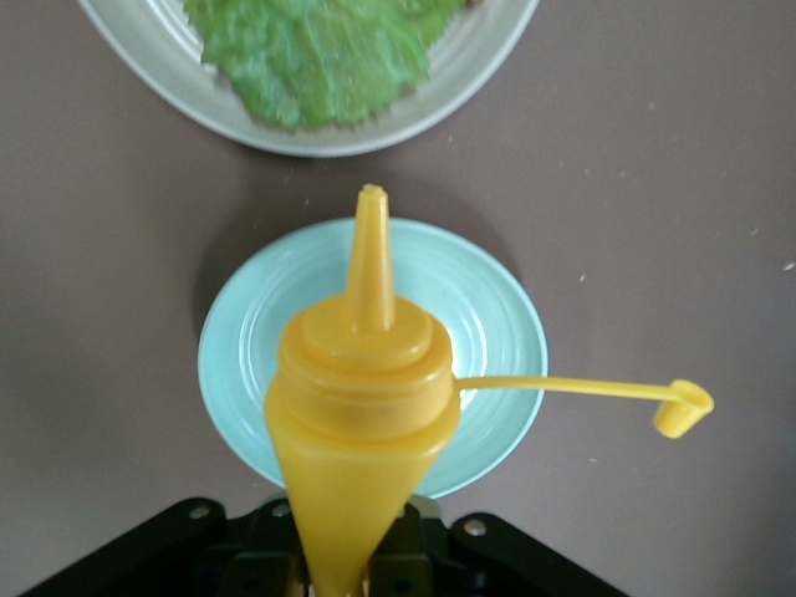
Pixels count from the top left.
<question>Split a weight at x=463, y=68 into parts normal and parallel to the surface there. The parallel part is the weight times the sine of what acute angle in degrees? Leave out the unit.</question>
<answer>41</answer>
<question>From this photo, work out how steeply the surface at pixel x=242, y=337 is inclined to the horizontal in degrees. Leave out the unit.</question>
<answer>30</answer>
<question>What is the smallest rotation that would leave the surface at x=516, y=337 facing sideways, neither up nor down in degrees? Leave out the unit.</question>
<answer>57</answer>
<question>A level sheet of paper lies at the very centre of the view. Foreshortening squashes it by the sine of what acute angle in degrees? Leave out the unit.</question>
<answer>65</answer>
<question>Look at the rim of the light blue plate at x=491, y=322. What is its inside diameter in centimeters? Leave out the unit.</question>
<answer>18.8</answer>
